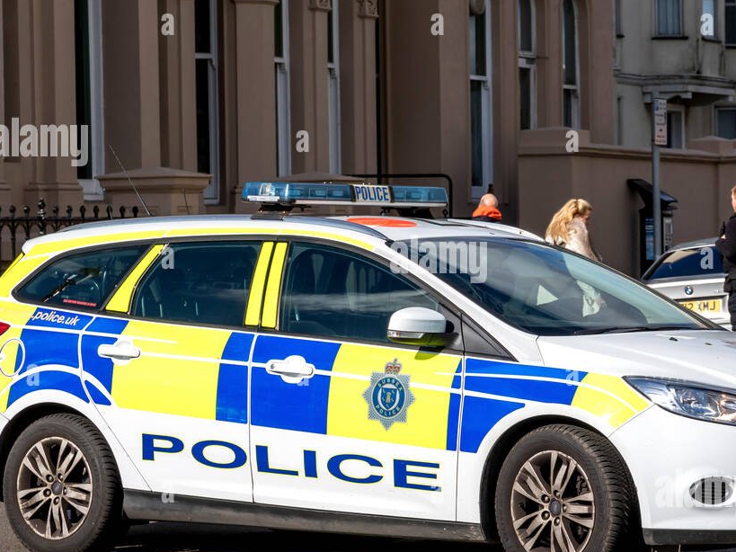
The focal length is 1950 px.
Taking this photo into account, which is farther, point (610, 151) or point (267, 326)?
point (610, 151)

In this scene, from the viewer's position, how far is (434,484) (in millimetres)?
8593

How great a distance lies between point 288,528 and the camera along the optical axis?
9.07 meters

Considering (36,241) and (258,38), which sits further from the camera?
(258,38)

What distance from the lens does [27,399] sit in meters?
9.80

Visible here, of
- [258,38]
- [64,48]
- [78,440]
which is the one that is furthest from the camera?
[258,38]

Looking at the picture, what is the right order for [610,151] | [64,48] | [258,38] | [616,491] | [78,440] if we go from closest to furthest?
1. [616,491]
2. [78,440]
3. [64,48]
4. [258,38]
5. [610,151]

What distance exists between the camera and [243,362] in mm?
9148

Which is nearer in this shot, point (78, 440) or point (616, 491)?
point (616, 491)

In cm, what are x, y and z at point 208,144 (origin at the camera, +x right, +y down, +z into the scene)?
(-198, -164, 2442)

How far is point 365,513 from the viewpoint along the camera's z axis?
28.8ft

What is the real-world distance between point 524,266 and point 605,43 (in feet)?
78.1

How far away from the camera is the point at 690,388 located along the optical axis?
820 cm

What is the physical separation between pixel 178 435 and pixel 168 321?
0.58 metres

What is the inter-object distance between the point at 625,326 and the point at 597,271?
777 mm

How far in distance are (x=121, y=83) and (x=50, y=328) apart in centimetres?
1223

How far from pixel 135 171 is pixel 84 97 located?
11.7ft

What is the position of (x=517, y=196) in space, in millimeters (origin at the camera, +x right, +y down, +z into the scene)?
(2259, -1205, 29487)

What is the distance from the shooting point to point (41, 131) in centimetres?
2030

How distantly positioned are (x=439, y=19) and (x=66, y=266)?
18.2 m

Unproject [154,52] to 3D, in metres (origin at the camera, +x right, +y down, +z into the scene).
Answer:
(-2.39, -2.50, 21.95)

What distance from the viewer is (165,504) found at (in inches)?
370

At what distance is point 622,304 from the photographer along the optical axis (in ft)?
30.8
